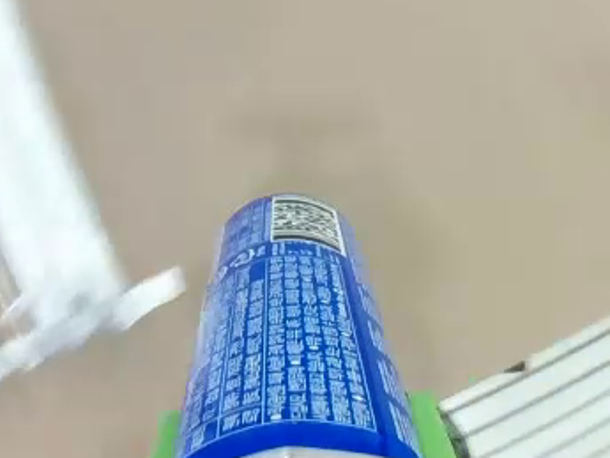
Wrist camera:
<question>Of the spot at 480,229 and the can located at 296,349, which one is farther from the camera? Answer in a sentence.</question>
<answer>Of the can located at 296,349 and the spot at 480,229, the camera is farther from the spot at 480,229.</answer>
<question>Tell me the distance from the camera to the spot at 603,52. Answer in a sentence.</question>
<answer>The distance from the camera to the spot at 603,52 comes out to 40.7 cm.</answer>
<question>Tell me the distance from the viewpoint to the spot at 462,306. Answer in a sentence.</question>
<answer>The distance between the lens and the spot at 462,306 is 42.1 cm.</answer>
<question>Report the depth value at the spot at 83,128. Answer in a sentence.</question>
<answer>The depth of the spot at 83,128 is 40.0 cm.</answer>
